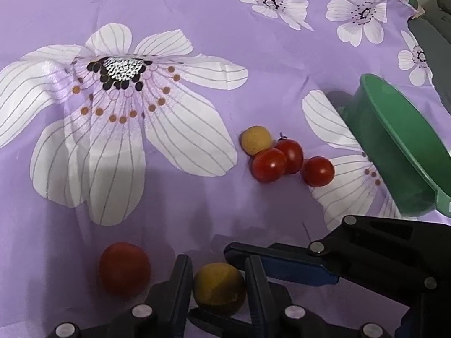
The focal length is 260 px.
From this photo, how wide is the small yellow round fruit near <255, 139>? about 2.6 cm
